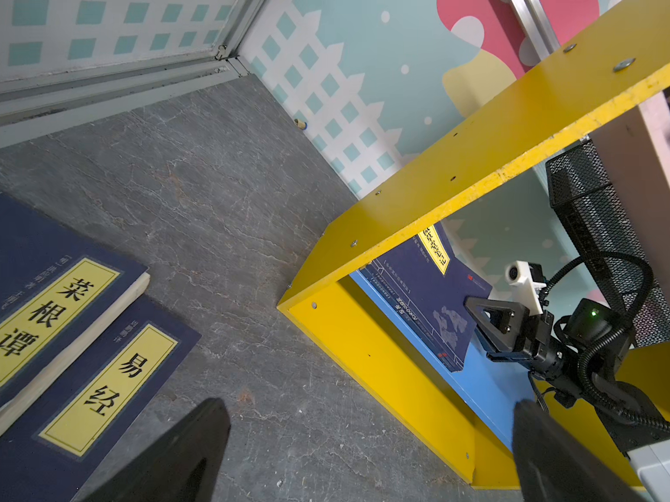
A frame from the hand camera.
In terms of horizontal position, does the gripper sit left of the navy book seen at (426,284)?
A: Yes B: No

A

To reach the yellow label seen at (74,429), which way would the navy book need to slide across the image, right or left?
A: right B: left

B

vertically in the picture, does the navy book go down or up to reach the yellow label?
A: down B: up

A

